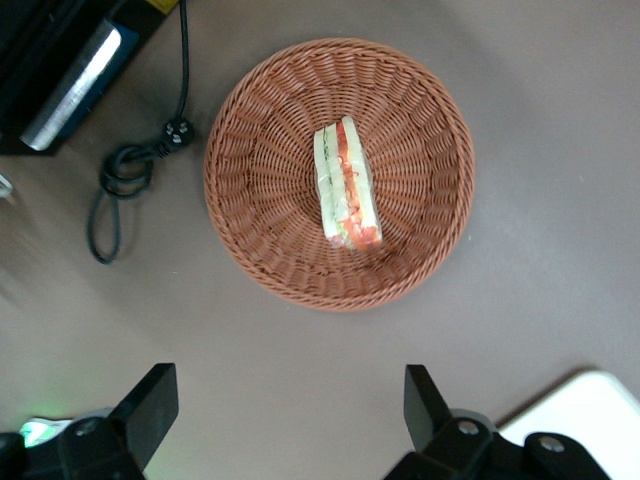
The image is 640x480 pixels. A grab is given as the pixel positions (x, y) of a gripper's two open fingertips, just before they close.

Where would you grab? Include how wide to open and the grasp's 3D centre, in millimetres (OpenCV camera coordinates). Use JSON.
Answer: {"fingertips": [[307, 205], [389, 198]], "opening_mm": 80, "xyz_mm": [24, -43, 380]}

